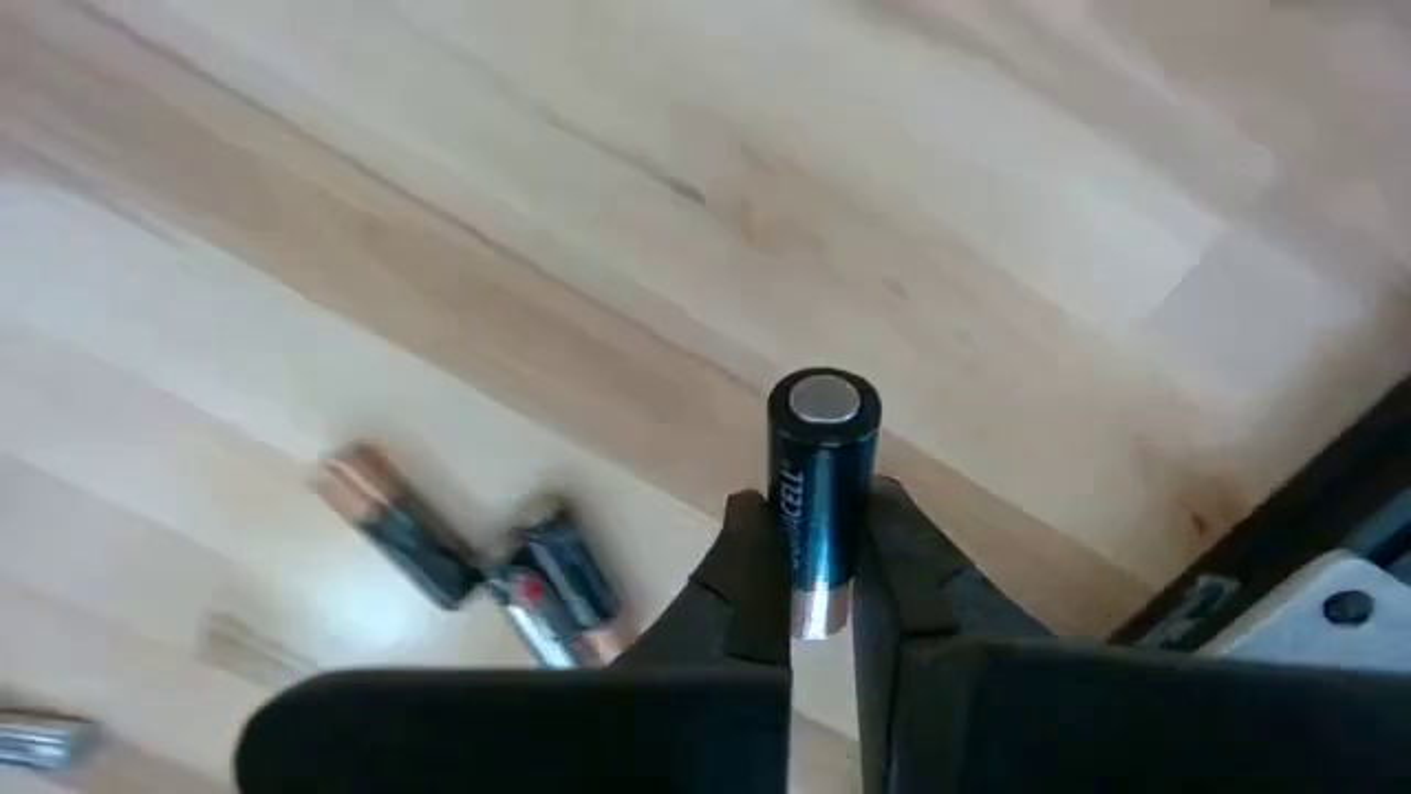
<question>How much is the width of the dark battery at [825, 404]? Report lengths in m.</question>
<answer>0.012 meters.</answer>
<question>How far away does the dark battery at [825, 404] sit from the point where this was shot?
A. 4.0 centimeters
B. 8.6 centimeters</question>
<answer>B.</answer>
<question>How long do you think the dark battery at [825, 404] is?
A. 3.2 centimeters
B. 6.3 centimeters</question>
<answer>A.</answer>
